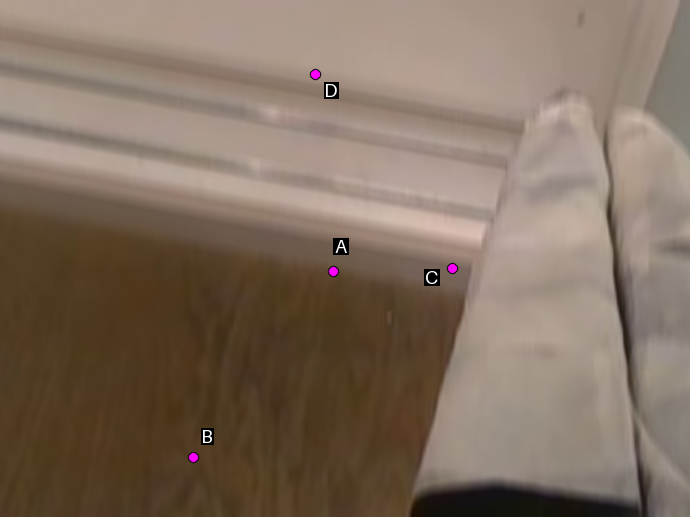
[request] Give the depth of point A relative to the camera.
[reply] 73.4 centimetres
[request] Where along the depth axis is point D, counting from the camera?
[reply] 70.4 centimetres
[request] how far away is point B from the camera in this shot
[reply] 69.5 centimetres
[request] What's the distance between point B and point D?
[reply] 26.0 centimetres
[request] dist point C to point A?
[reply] 8.5 centimetres
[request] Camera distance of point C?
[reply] 70.4 centimetres
